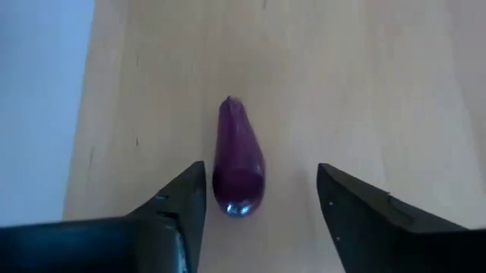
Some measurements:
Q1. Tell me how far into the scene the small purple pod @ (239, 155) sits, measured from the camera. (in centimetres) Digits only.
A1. 10.8

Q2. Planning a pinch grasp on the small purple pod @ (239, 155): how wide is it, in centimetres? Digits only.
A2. 2.2

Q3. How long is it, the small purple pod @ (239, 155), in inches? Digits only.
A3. 2.2

